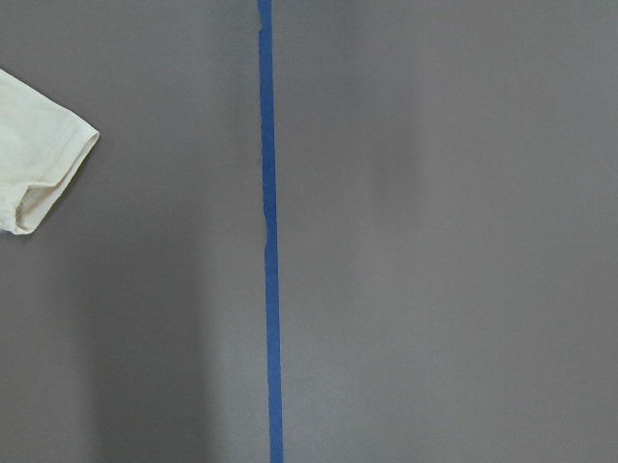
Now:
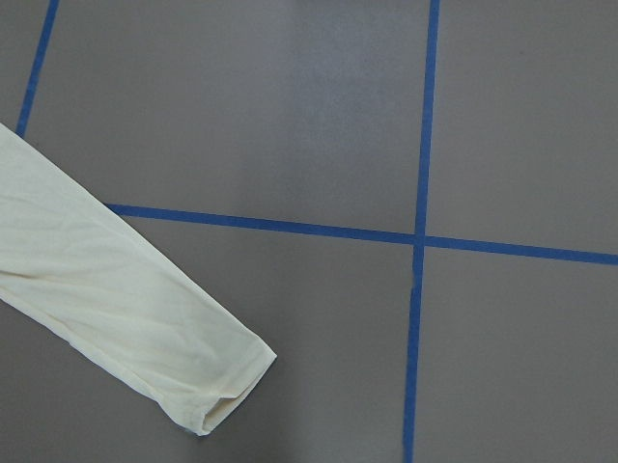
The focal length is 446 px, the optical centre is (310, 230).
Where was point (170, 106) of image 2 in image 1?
out of view
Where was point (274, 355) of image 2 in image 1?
[95, 131]
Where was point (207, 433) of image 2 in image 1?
[29, 232]
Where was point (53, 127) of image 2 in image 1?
out of view
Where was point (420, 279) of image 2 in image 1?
[268, 19]
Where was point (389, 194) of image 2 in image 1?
out of view
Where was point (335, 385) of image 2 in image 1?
[177, 159]
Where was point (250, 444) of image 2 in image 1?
[85, 238]
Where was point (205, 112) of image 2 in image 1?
out of view
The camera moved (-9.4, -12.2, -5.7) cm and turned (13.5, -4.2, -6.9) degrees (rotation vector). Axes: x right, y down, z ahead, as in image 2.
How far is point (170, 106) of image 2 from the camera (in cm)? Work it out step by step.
Same point in image 1: out of view, so can't triangulate
Estimated depth ≈ 44.8 cm
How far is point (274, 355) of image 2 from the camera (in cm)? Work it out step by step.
Same point in image 1: (95, 131)
Lens distortion: small
Corrected for the turn = (95, 131) rotated by (-13.5, 4.2, 6.9) degrees = (146, 217)
Shift in y = 217 - 355 = -138 px
Pixels from centre = 217 - 230 = -13 px
Depth = (focal length · move down - pixels from centre · move ahead) / shift = (446 · (-12.2) - (-13) · (-5.7)) / (-138) = (-5441.2 - 74.1) / (-138) = -5515.3 / (-138) = 40.0 cm
